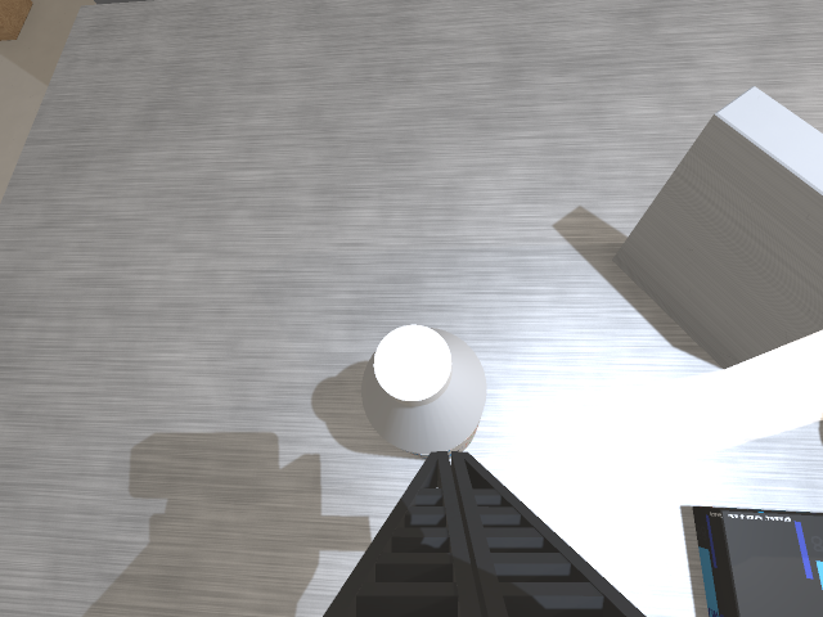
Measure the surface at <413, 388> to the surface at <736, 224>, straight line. roughly 0.20 m
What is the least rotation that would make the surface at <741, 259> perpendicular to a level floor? roughly 0°
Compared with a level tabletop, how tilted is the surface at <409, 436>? roughly 63°
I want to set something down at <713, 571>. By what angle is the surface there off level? roughly 90°
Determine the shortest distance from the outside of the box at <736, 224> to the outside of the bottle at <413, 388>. roughly 0.16 m
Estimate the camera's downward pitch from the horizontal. roughly 69°
